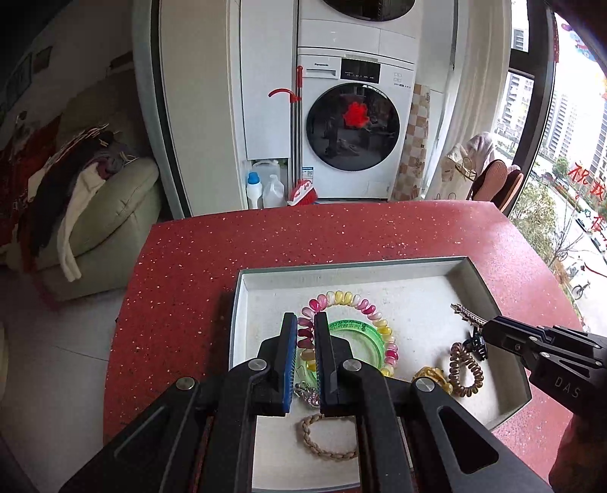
measured depth of pixel [364, 278]	26.8 centimeters
viewer distance to pixel [264, 159]	117.7 centimeters
sensor-to-pixel [478, 231] distance	36.2 centimeters
measured distance pixel [229, 412] to pixel [364, 278]	23.4 centimeters
distance from pixel [274, 220] to pixel [264, 159]	96.2 centimeters
pixel [307, 140] distance from viewpoint	107.8 centimeters
